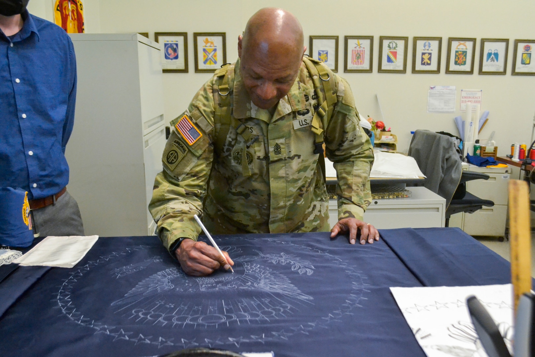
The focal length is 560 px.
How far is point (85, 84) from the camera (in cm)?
245.1
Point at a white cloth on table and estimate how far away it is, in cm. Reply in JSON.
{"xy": [58, 251], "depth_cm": 145.8}
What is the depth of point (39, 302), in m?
1.22
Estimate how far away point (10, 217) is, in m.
1.45
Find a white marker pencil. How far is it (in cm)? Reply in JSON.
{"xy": [211, 239], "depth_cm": 139.3}
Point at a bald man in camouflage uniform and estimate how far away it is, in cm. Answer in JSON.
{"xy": [260, 151], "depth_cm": 165.1}
